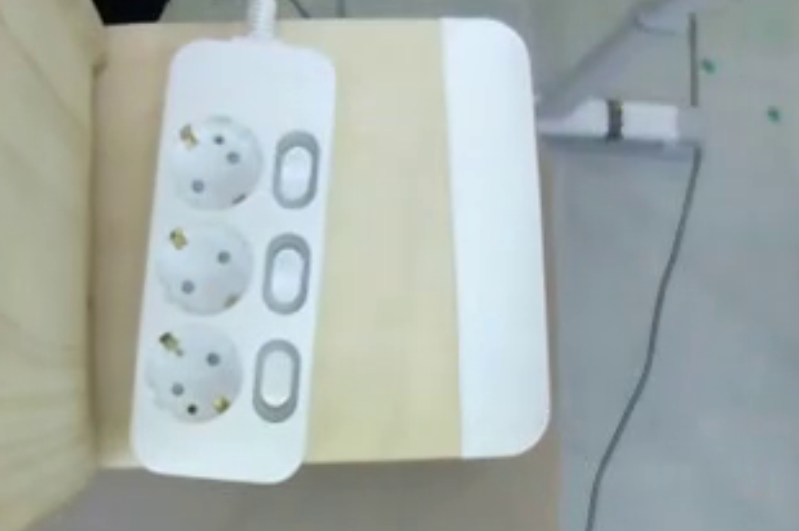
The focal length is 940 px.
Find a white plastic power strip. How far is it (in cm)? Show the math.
Pixel: (246, 163)
Endpoints: (214, 479), (254, 37)
Size in the image = sqrt((254 - 214)**2 + (479 - 37)**2) = 444 px
True size ~ 18.1 cm
Distance = focal length * true size / size in the image = 940 * 18.1 / 444 = 38.3 cm
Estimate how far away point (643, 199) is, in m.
1.42
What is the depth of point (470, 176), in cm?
41.1
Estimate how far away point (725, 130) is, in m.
1.42
